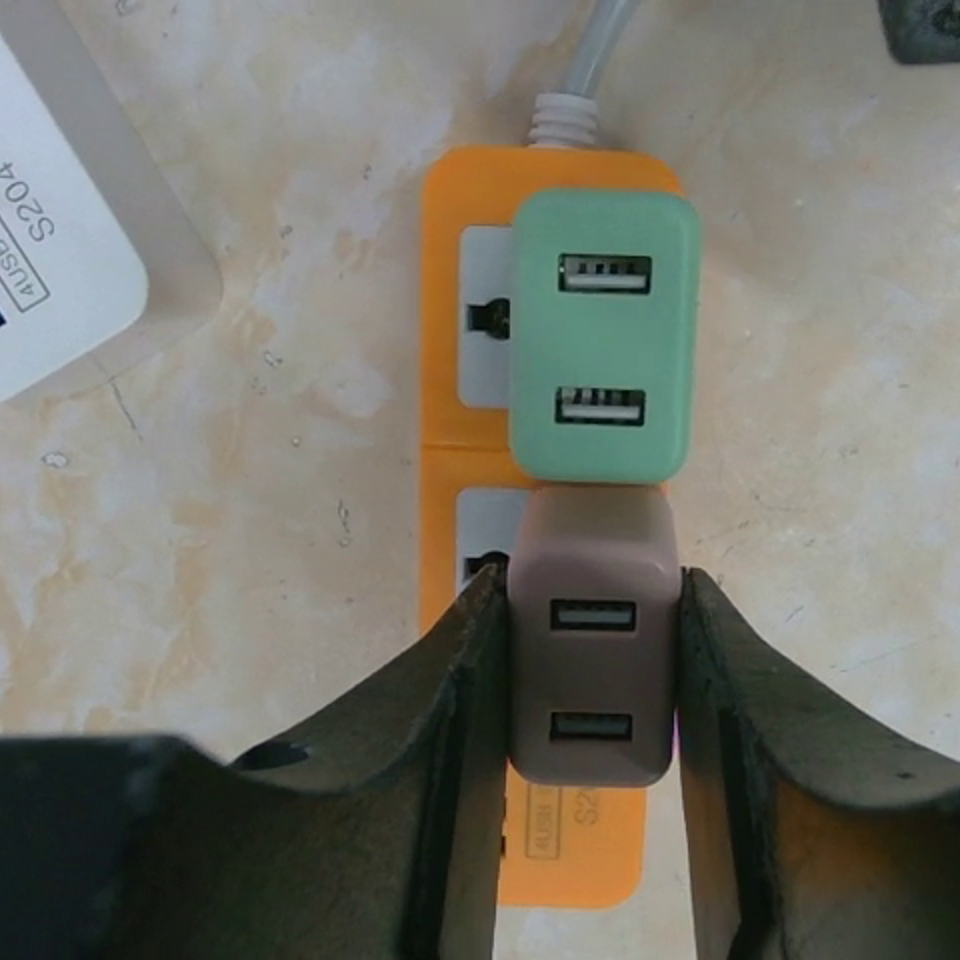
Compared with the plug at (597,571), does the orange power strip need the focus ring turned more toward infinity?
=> yes
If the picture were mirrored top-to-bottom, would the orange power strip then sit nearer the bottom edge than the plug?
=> no
